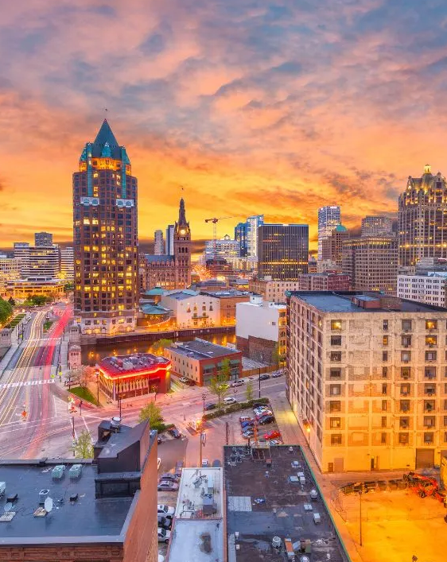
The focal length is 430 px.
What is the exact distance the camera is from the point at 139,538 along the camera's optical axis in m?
24.2

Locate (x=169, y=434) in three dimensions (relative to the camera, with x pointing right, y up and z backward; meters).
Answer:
(-8.57, -24.68, -69.57)

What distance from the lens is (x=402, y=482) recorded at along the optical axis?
53.2 meters

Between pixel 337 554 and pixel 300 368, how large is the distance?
41.0 metres

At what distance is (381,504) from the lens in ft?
163

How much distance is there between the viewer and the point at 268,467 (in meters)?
45.5

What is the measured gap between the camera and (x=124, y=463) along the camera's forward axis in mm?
25044

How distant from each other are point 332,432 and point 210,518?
2443 cm

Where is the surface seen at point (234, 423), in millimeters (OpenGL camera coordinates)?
(1887, -24629, -74566)

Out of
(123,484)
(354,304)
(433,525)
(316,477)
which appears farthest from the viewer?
(354,304)

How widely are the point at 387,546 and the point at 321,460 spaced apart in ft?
50.3

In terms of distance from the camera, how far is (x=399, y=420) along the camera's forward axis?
56.9m

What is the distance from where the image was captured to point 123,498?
24.5 metres

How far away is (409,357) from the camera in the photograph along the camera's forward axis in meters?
56.8

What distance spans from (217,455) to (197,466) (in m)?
4.42

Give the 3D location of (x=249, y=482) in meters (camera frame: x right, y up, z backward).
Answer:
(2.57, -19.89, -42.62)

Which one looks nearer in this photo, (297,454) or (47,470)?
(47,470)

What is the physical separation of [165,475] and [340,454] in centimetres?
2318

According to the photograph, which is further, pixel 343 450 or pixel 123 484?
pixel 343 450

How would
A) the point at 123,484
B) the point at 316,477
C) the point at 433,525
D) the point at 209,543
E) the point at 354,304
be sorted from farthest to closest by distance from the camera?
the point at 354,304 → the point at 316,477 → the point at 433,525 → the point at 209,543 → the point at 123,484

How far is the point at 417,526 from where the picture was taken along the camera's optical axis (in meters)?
45.7

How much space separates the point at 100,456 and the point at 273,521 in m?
18.6

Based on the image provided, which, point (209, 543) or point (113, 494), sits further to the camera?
point (209, 543)
